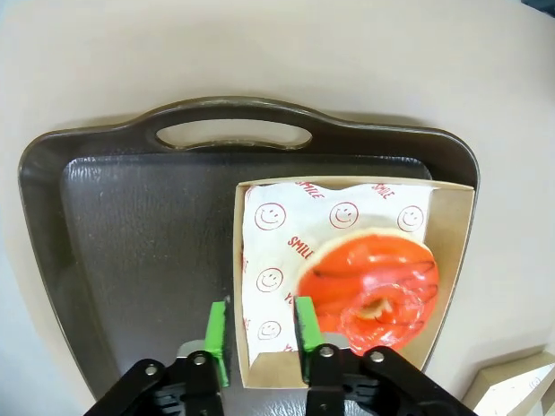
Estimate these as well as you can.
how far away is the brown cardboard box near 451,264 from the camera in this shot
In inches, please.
7.1 inches, roughly.
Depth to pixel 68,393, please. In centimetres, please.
Estimated at 27.2 centimetres.
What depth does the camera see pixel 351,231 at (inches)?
Close to 7.1 inches.
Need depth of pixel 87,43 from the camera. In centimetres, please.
Close to 16.4 centimetres.
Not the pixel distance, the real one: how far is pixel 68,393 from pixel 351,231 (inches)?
roughly 13.9 inches
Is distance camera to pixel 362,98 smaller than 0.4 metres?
Yes.
